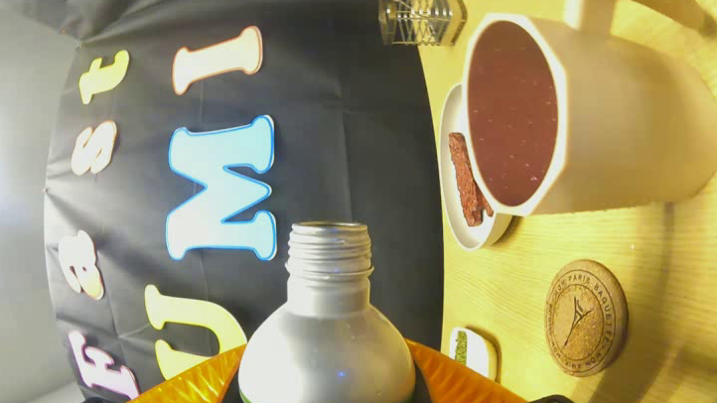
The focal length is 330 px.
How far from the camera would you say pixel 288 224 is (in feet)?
2.091

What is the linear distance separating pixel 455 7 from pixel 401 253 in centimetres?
48.9

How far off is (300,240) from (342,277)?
0.019 meters

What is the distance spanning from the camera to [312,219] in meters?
0.634

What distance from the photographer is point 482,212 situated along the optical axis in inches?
13.30

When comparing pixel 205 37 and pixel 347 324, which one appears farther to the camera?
pixel 205 37

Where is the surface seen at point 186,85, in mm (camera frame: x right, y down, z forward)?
(-442, -356, 719)

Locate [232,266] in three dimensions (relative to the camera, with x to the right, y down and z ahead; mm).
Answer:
(-263, 156, 636)

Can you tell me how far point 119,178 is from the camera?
27.81 inches

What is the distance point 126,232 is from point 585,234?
0.900 meters

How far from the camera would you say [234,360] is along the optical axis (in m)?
0.110

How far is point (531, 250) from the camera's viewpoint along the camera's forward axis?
9.31 inches

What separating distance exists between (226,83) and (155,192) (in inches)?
13.85

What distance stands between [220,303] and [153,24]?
3.292 feet

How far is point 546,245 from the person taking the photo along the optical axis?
0.215 metres

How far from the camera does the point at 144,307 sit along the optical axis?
0.654m

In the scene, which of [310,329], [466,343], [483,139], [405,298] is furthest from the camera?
[405,298]

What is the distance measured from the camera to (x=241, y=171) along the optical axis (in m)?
0.664

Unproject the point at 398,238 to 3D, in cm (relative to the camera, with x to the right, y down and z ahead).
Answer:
(7.8, 8.1, 61.7)

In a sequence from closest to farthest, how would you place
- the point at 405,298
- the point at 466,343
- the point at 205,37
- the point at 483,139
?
the point at 483,139, the point at 466,343, the point at 405,298, the point at 205,37

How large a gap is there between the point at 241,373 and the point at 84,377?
50.04 inches

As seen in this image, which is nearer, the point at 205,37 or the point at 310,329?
the point at 310,329

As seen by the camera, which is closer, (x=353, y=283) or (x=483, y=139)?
(x=353, y=283)
